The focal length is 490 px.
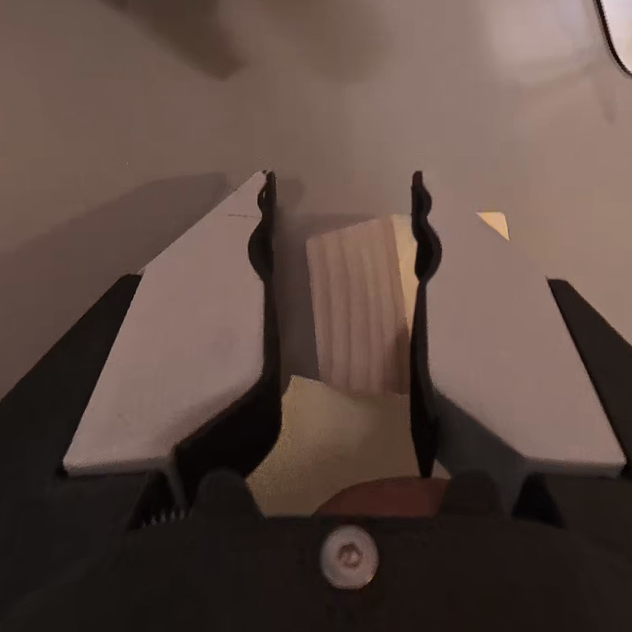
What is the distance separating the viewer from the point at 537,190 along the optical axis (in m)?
0.25

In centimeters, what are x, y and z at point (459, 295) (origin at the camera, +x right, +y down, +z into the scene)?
(2.6, -0.5, 8.8)

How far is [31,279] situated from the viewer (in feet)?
0.44

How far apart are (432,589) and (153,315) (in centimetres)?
5.9

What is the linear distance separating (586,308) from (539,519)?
3.8 centimetres

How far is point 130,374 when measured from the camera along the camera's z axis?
3.09 inches

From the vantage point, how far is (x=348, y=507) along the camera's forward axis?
0.18 meters

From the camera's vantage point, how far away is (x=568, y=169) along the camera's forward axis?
0.27 meters

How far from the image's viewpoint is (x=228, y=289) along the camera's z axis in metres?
0.09

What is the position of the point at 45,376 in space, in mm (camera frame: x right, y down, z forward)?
(-40, 8, 79)

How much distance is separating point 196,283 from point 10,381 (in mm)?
70

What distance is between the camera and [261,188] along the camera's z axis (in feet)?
0.40

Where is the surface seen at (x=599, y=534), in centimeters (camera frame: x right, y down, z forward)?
(3.2, 2.4, 5.9)

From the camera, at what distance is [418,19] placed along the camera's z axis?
0.21 metres

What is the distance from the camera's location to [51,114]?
13.3cm
